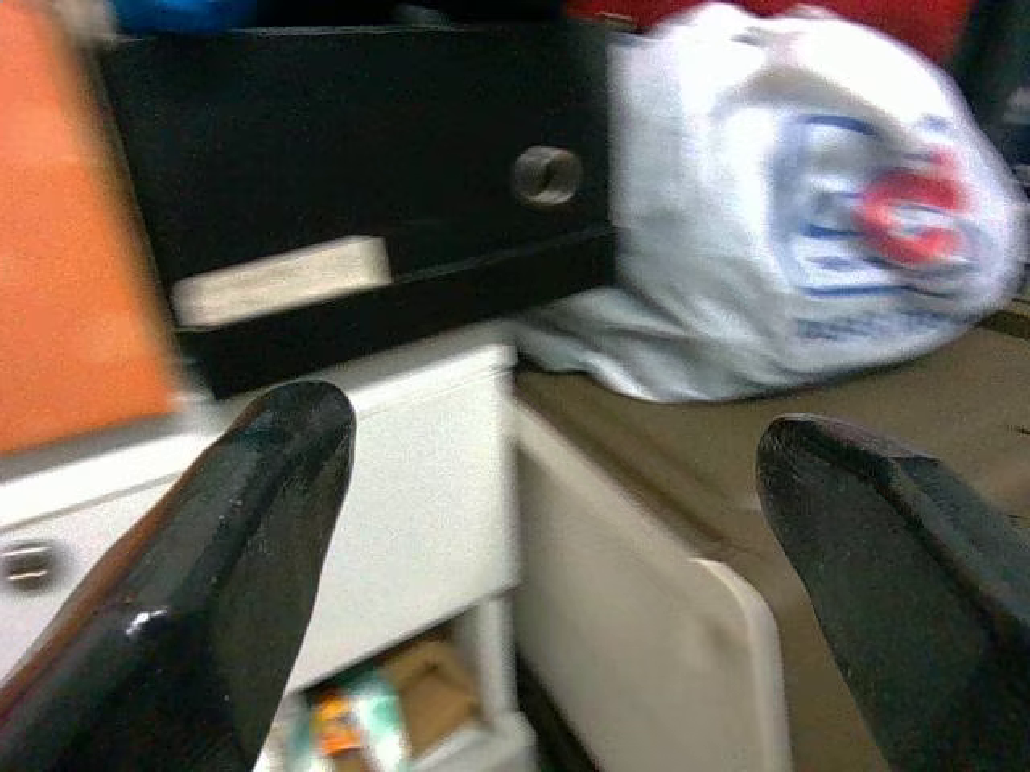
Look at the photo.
In the real world, the longest dimension of the white label seen at (313, 274) is about 7.9 cm.
The white label seen at (313, 274) measures 2.0 cm across.
The white label seen at (313, 274) sits 25.1 cm from the camera.
